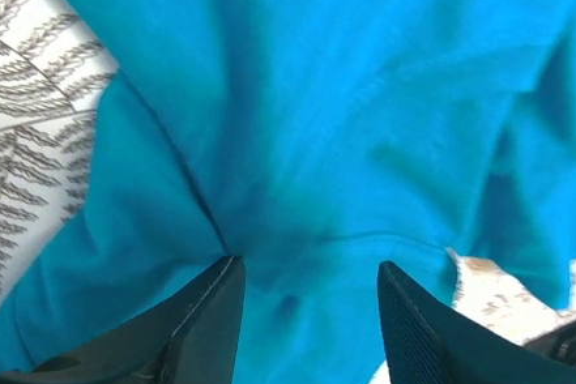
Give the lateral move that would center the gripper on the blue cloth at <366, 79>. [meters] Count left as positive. -0.016
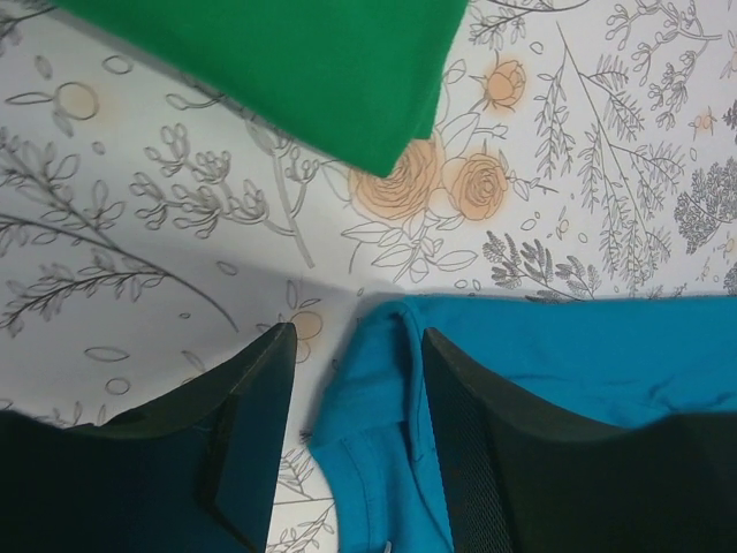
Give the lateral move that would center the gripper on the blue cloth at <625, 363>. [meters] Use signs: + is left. -0.148
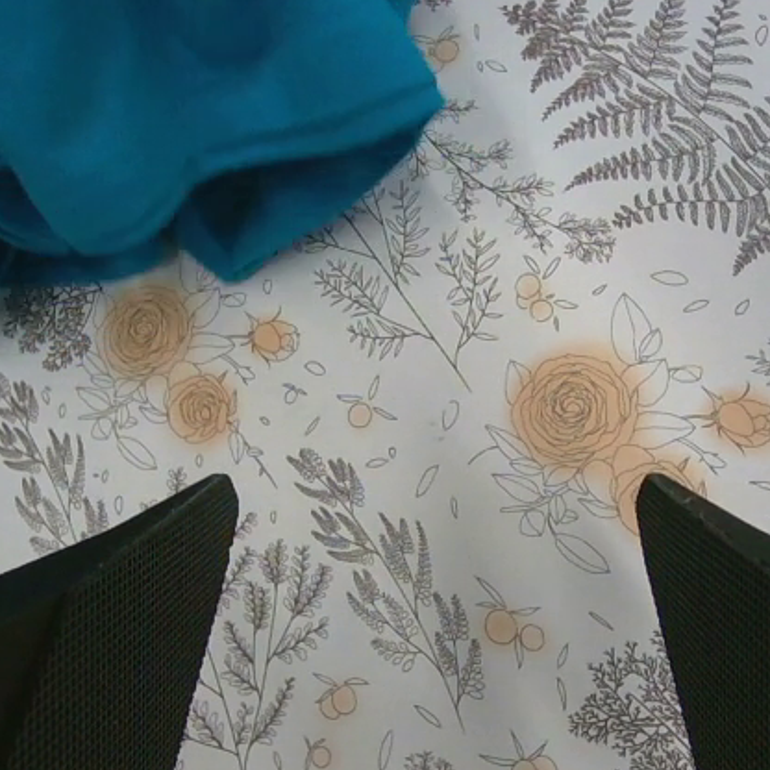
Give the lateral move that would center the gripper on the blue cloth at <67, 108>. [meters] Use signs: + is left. 0.102
